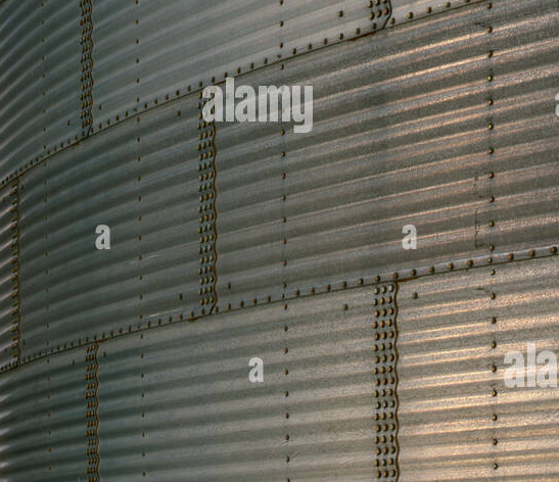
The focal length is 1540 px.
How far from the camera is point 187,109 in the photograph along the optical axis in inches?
461

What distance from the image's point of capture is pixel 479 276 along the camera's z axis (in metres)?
9.06

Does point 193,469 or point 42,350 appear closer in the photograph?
point 193,469

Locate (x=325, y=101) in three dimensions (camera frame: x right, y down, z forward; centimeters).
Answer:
(31, -93, 1023)

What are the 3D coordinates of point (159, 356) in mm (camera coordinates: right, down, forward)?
(-917, 886, 11863)

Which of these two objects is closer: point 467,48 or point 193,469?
point 467,48

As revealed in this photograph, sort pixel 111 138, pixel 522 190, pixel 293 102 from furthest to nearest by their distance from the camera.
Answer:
pixel 111 138 → pixel 293 102 → pixel 522 190

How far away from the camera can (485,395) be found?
353 inches

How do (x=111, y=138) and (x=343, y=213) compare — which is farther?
(x=111, y=138)

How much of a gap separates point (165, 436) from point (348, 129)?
10.1 ft

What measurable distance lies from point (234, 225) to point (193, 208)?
0.57 meters

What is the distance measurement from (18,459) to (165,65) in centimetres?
504

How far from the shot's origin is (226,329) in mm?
11050

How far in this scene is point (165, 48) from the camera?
12.0 meters

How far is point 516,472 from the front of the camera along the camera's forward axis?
876cm

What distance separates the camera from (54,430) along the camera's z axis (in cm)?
1394

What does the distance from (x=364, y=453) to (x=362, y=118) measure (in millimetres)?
2133

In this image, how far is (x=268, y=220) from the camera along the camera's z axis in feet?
35.2

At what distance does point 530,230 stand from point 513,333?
0.59 metres

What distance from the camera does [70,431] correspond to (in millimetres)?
13514

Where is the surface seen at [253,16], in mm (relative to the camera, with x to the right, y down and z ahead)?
(-182, -1601, 10933)

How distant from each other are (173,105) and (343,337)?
2.81m

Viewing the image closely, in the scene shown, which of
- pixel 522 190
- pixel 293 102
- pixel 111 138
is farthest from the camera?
pixel 111 138
